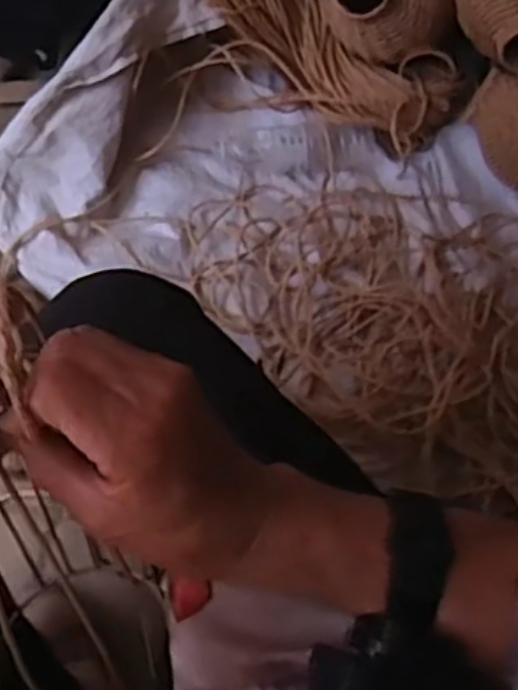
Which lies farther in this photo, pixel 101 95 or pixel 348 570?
pixel 101 95

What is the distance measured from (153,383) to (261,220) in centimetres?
81.3

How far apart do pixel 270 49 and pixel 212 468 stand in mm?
943

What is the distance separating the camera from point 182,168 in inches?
46.35

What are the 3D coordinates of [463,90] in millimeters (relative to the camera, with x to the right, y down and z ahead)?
(303, -376, 1200)

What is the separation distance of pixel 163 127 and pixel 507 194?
1.677 ft

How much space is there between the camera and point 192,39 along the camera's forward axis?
117.5cm

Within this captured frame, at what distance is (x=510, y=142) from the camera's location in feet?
3.68

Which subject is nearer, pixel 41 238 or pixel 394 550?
pixel 394 550

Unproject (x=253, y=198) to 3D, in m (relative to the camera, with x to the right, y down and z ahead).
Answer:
(-0.008, -0.208, 1.164)

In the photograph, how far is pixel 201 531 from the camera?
0.34m

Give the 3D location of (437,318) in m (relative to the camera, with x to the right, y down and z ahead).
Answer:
(0.210, -0.034, 0.991)

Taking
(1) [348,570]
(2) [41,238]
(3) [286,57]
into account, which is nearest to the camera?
(1) [348,570]

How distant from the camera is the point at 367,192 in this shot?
3.954 feet

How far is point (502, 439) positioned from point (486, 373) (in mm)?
74

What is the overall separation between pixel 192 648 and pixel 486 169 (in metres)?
0.94

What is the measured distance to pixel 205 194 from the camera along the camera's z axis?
116.1cm

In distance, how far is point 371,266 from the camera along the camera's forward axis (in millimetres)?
1114

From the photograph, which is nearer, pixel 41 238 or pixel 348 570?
pixel 348 570

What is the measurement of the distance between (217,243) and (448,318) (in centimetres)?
31.9

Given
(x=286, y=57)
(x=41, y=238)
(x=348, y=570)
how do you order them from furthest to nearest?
(x=286, y=57) > (x=41, y=238) > (x=348, y=570)

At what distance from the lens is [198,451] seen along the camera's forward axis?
0.35 m

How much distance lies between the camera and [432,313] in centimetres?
99.7
